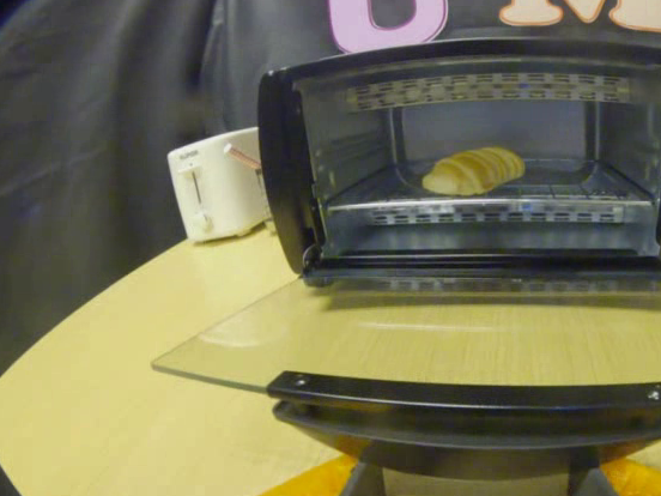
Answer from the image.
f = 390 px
> Let me know the depth of the surface at <226, 386>. Roughly is fine. Spell it out.
Twenty-four centimetres.
> How distant is the surface at <434, 490> from the surface at <226, 386>? Roughly is fine. Spell it out.
Sixteen centimetres.
> Which is nearer in depth, the surface at <496, 409> or the surface at <523, 20>?
The surface at <496, 409>.
> What depth does the camera see the surface at <595, 255> at? Roughly is fine. Spell it out.
Twenty-two centimetres.
> Estimate, in the real 3D scene, the distance from the surface at <496, 409> to the surface at <262, 222>. Roughly is fine. Spell it out.
Fifty-one centimetres.
